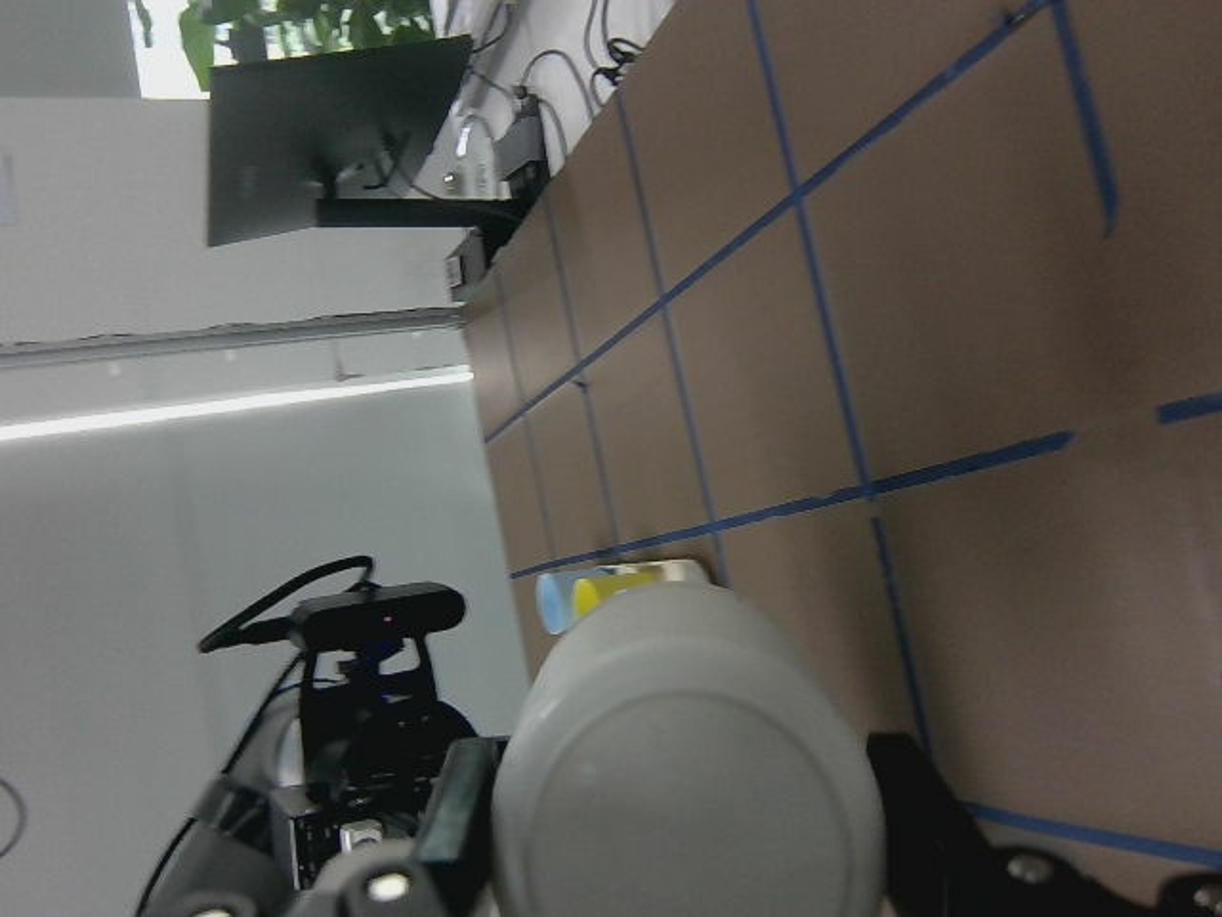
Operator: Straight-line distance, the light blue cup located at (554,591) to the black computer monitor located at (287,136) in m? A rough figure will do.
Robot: Approximately 0.68 m.
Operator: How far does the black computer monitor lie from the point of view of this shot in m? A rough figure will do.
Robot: Approximately 1.14 m.
